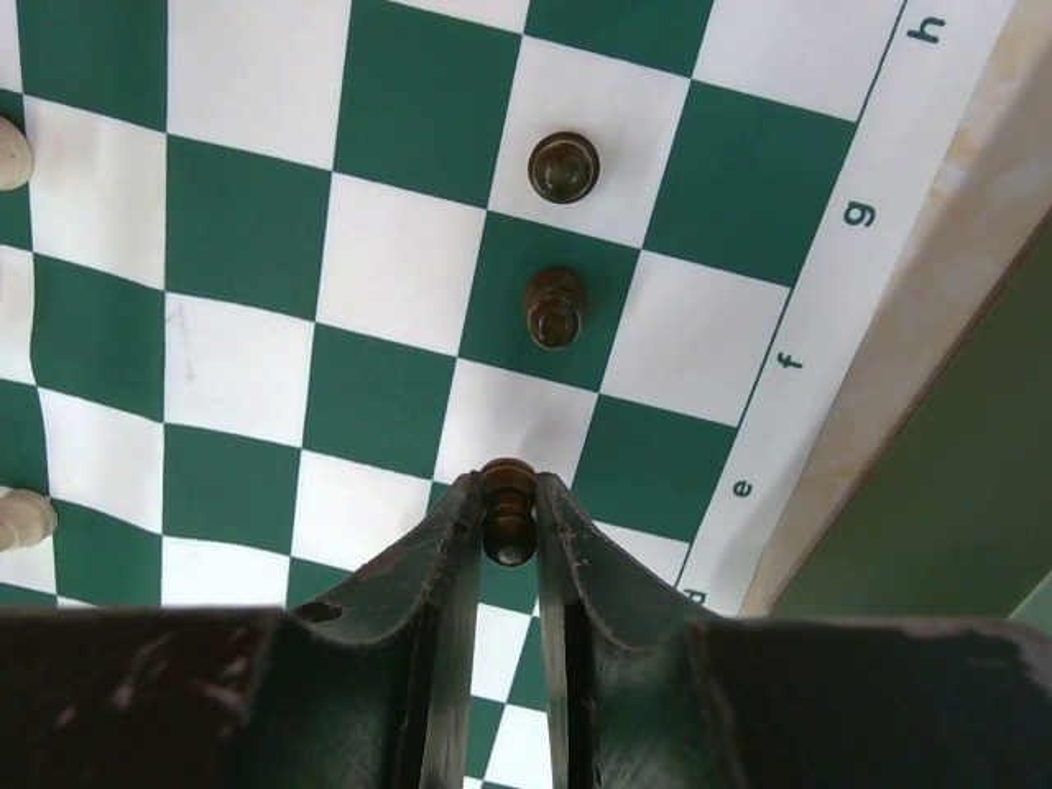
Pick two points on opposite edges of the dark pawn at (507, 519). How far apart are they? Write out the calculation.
True size ≈ 2.5 cm
Endpoints: (507, 459), (507, 566)
Apparent size = 566 − 459 = 107 px
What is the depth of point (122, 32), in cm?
14.0
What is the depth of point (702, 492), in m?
0.17
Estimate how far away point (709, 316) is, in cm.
15.5
